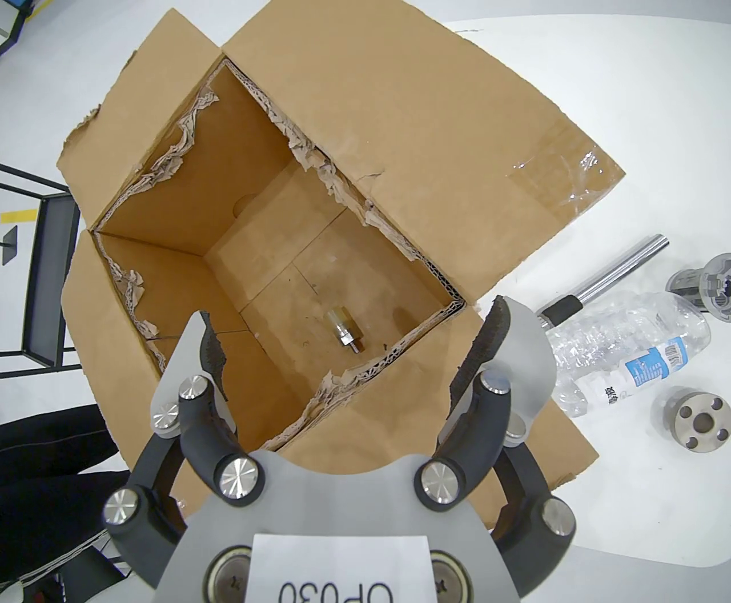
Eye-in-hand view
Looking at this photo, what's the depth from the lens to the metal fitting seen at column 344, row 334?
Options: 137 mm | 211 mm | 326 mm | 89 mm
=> 326 mm
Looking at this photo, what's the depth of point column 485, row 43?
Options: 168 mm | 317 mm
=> 317 mm
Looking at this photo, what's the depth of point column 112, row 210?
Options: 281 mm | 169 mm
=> 281 mm
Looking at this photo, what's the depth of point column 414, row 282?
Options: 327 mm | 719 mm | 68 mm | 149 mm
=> 327 mm
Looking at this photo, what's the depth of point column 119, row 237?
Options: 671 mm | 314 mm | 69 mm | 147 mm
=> 314 mm
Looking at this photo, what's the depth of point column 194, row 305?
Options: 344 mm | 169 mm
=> 344 mm
